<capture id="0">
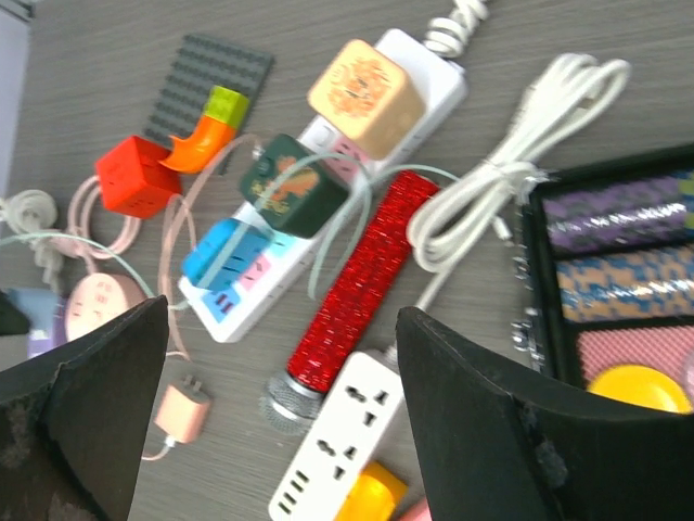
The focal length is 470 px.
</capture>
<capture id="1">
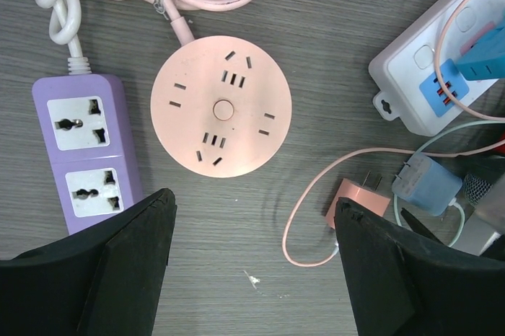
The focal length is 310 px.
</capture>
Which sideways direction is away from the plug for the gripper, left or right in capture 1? left
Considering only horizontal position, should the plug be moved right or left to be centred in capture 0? right
